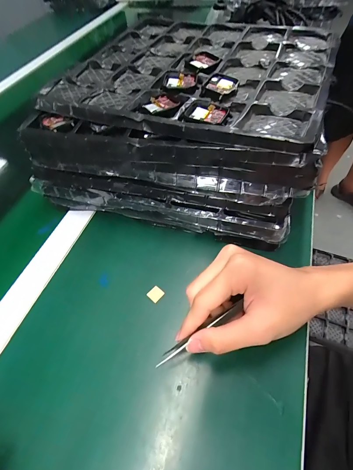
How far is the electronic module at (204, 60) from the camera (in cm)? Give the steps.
Endpoints: (188, 63), (219, 59)
Actual size ≈ 4.4 cm
Apparent size = √((219 - 188)² + (63 - 59)²) = 31 px
Focal length ≈ 260 px
Depth = focal length × actual size / apparent size = 260 × 4.4 / 31 = 36.9 cm
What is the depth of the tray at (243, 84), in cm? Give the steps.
Endpoints: (39, 92), (322, 122)
Actual size ≈ 40.8 cm
Apparent size = √((322 - 39)² + (122 - 92)²) = 285 px
Depth = focal length × actual size / apparent size = 260 × 40.8 / 285 = 37.2 cm
